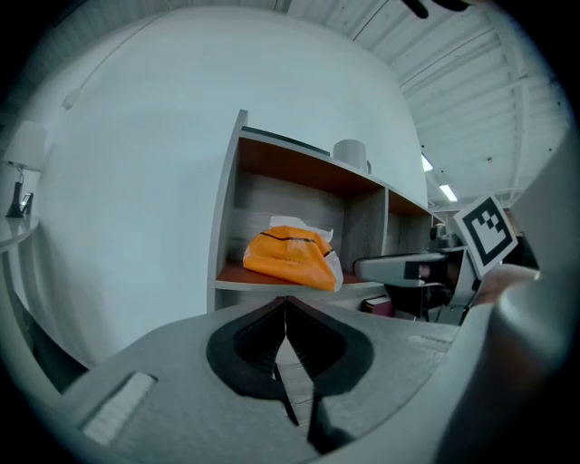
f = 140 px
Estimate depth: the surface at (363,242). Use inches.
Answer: The camera sees the surface at (363,242) at a depth of 12 inches.
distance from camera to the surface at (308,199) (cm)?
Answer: The surface at (308,199) sits 34 centimeters from the camera.
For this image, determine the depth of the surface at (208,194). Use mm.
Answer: The camera sees the surface at (208,194) at a depth of 268 millimeters.
